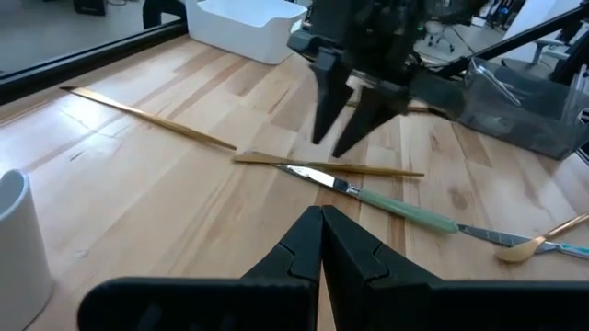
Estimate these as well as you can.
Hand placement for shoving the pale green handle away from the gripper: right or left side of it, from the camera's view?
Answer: left
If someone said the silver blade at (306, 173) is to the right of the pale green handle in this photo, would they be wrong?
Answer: yes
